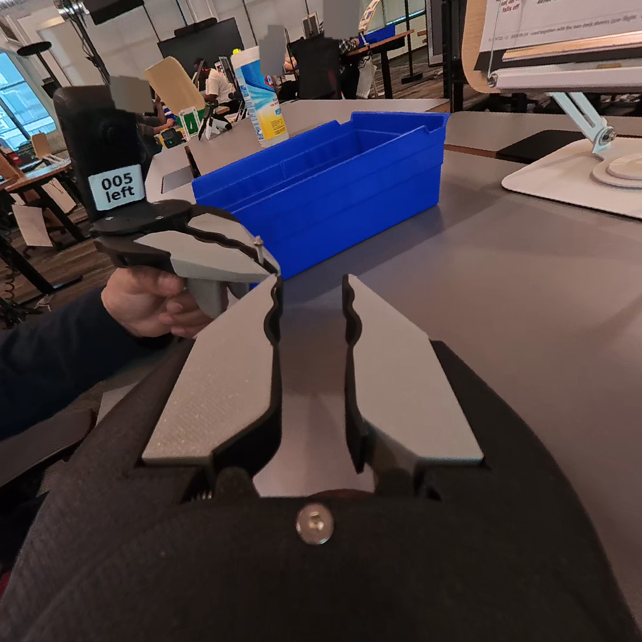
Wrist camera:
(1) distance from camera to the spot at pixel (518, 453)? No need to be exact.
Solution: 3 in
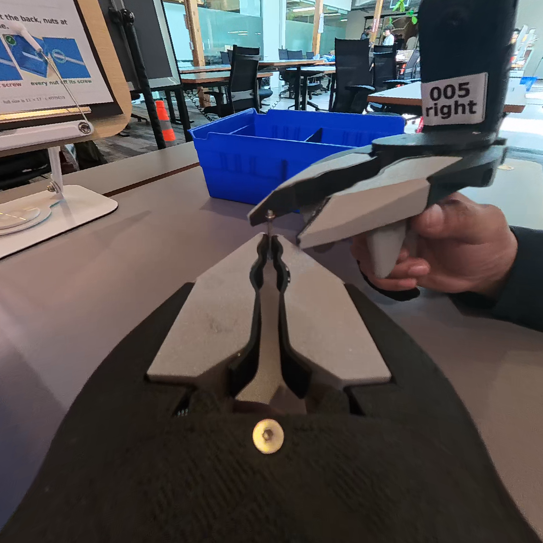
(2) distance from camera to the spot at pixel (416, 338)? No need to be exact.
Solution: 8 in
